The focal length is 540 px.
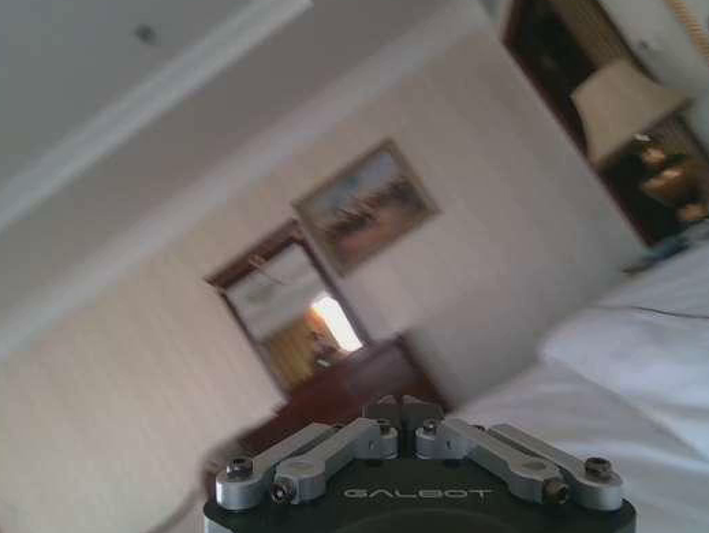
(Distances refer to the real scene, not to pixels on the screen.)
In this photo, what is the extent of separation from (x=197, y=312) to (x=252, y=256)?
56.1cm

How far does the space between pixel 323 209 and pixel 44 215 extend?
1632mm

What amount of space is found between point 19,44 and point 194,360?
7.195 feet

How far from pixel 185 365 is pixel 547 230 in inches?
102.54

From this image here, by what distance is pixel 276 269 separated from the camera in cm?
364.7

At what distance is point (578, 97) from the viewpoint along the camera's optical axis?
2.248 meters

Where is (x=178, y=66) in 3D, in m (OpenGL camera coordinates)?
(-0.877, 0.997, -2.741)

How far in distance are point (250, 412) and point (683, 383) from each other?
3263 millimetres

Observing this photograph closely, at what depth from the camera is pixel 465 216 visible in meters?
3.526

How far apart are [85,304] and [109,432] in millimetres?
926

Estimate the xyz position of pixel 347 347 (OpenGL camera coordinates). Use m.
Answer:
(-0.042, -0.542, -3.542)

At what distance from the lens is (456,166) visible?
3.559m

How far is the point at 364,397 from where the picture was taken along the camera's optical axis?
10.104 feet

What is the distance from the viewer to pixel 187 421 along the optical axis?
3.688 m

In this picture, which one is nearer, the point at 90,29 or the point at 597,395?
the point at 597,395

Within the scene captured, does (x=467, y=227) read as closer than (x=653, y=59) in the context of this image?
No

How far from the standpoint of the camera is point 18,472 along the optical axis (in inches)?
150.98

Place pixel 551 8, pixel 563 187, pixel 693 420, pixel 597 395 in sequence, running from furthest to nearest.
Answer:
pixel 563 187
pixel 551 8
pixel 597 395
pixel 693 420

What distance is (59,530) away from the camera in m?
3.754

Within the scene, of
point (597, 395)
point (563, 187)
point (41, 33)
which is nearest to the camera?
point (597, 395)

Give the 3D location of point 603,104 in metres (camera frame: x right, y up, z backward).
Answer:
(1.000, 0.651, -2.137)

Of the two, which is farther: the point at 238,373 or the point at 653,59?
the point at 238,373

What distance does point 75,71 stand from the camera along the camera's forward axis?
2398mm
